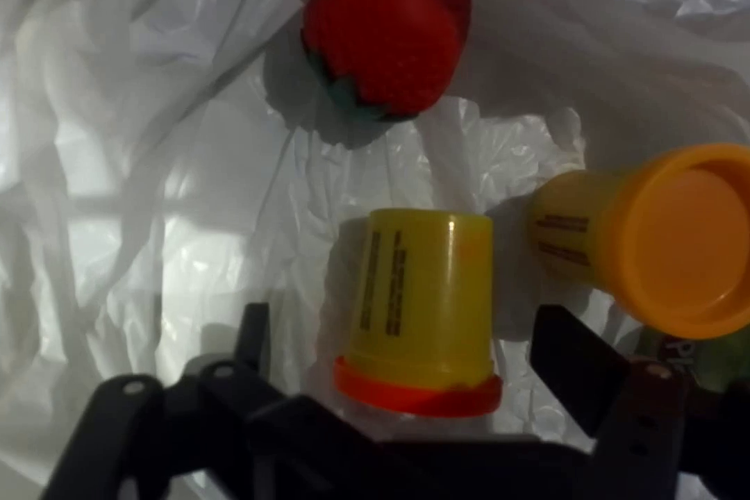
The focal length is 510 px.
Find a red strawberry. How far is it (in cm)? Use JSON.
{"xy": [387, 42], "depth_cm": 13.0}
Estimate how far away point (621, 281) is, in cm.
13.4
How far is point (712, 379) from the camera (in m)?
0.16
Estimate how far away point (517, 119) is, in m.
0.18
